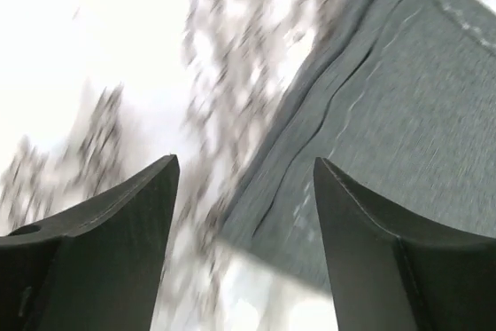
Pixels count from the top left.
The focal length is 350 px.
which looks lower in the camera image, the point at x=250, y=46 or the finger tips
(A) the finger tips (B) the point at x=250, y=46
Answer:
A
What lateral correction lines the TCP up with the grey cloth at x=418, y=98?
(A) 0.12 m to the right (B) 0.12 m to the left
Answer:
A
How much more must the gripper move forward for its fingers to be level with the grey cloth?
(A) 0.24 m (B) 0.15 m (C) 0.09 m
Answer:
C
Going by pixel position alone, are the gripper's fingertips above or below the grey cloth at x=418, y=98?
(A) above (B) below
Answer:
B
